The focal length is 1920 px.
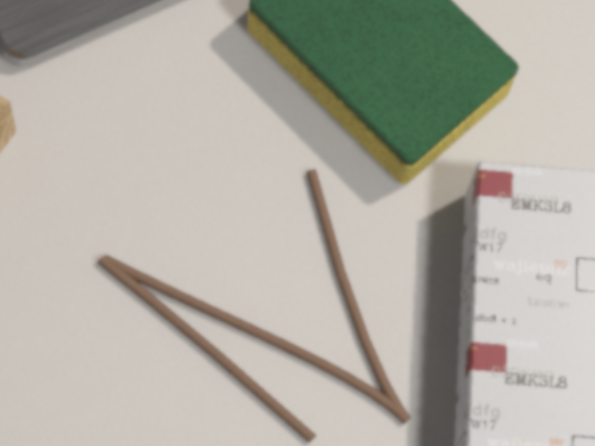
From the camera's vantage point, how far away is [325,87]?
28.52 inches

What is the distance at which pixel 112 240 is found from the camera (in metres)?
0.721

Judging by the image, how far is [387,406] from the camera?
702 mm

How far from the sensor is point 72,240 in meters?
0.720

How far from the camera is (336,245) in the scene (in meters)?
0.721

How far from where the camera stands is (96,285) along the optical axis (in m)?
0.715

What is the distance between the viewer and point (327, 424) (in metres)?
0.703
